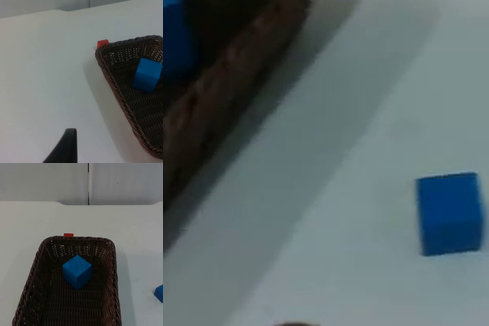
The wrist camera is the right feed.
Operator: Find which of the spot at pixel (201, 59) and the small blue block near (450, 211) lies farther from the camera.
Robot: The spot at pixel (201, 59)
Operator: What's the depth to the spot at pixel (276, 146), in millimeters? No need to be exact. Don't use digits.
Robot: Five hundred twelve millimetres
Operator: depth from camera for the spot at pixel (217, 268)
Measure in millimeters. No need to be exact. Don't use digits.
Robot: Four hundred sixty-seven millimetres
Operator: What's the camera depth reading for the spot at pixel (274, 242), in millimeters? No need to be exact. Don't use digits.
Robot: Four hundred seventy-two millimetres
